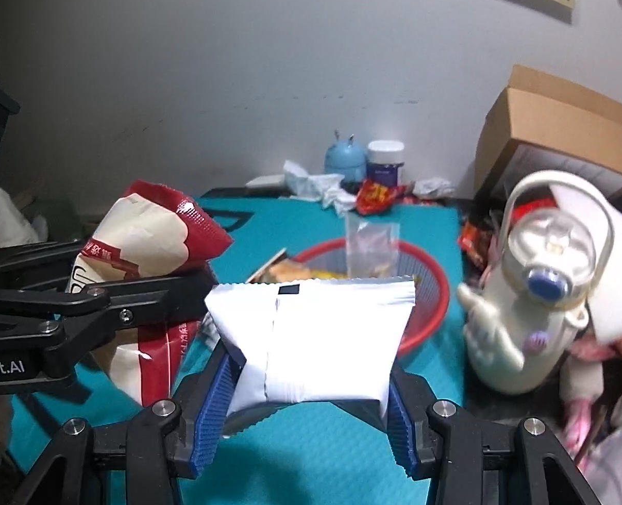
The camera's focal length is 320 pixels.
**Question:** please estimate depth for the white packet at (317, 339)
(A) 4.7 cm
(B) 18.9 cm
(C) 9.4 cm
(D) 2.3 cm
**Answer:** C

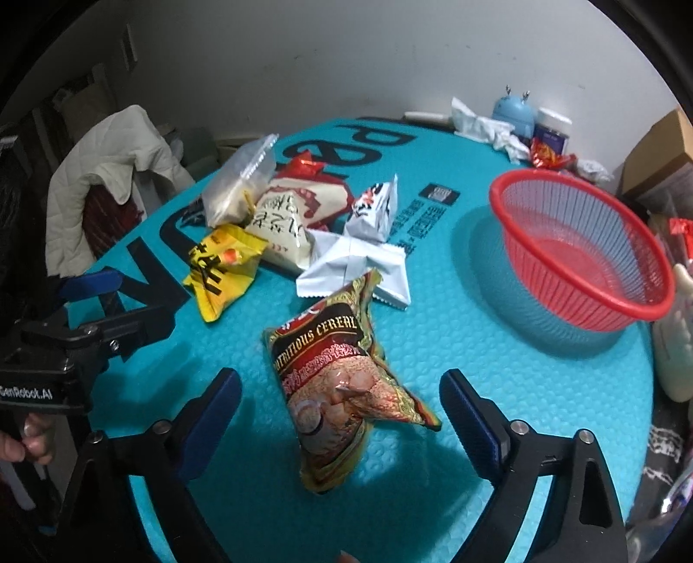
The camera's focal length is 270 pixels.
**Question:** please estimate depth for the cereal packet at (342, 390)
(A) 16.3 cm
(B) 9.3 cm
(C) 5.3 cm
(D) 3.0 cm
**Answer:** B

